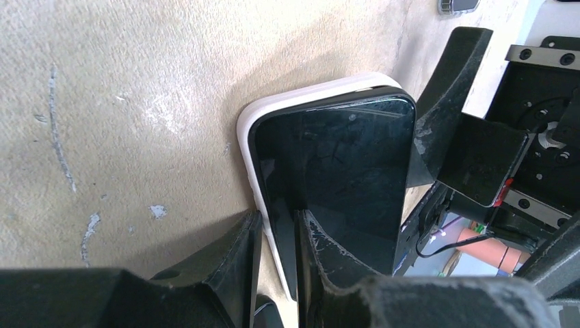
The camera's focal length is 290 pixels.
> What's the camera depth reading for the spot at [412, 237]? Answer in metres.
0.406 m
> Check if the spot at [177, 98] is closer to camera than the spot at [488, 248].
yes
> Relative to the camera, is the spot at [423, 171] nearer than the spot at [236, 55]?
no
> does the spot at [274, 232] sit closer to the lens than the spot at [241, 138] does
no
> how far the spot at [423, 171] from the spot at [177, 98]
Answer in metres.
0.158 m
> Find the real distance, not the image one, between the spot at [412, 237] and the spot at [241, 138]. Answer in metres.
0.357 m
